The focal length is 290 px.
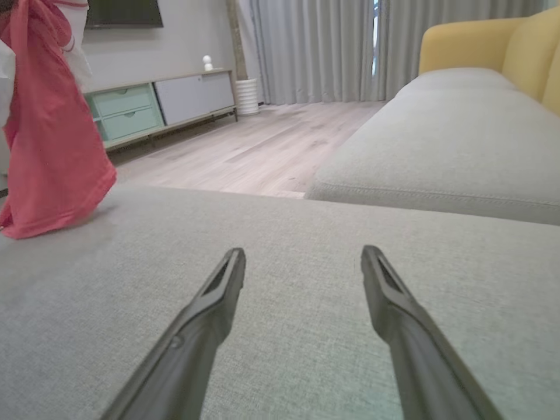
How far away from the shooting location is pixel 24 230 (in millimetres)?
363

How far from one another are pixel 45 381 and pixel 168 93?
2.499 metres

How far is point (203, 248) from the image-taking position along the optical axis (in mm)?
285

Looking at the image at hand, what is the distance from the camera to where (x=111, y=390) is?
0.538 ft

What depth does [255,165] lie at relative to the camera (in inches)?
69.85

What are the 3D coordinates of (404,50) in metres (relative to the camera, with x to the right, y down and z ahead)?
(1.315, -1.684, 3.056)

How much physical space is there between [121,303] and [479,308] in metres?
0.263

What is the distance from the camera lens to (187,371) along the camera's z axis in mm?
60

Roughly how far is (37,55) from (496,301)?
498 mm

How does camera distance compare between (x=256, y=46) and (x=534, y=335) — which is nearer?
(x=534, y=335)

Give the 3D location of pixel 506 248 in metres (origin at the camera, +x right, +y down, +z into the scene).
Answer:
(0.196, 0.033, 0.232)

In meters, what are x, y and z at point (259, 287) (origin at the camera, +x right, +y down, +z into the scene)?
(-0.016, 0.060, 0.221)

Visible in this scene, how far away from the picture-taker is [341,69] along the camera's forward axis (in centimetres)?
343.3

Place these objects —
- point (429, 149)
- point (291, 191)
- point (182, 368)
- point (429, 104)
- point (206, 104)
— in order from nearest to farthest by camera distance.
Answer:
point (182, 368), point (429, 149), point (429, 104), point (291, 191), point (206, 104)

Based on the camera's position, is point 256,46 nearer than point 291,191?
No

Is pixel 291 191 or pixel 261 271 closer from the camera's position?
pixel 261 271

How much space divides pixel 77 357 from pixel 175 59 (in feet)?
10.196

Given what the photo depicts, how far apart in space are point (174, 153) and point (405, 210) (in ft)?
7.111

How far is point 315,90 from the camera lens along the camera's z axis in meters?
3.677

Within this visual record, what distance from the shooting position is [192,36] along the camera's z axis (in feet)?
9.638

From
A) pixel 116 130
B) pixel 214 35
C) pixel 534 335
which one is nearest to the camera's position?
pixel 534 335

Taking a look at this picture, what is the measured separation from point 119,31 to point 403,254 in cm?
285.6

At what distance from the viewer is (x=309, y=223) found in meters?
0.311
